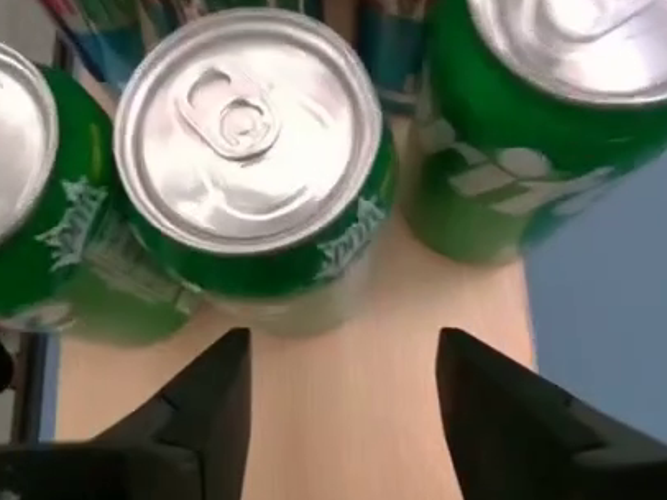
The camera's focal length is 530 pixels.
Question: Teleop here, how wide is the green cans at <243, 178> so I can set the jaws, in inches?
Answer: 2.5 inches

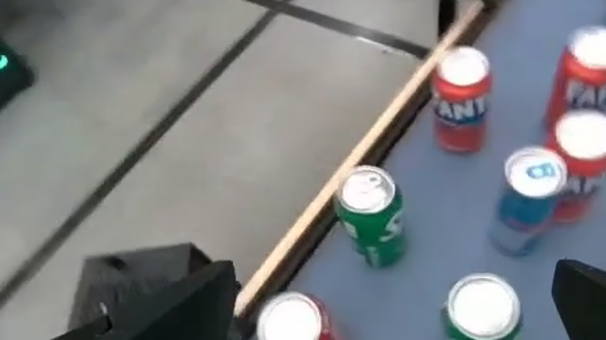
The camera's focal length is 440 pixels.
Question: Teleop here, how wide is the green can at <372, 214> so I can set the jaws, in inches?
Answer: 2.4 inches

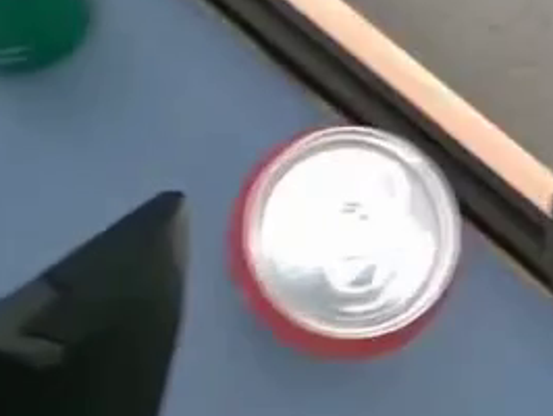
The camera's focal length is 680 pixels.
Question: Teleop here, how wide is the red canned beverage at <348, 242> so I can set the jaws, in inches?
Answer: 1.8 inches

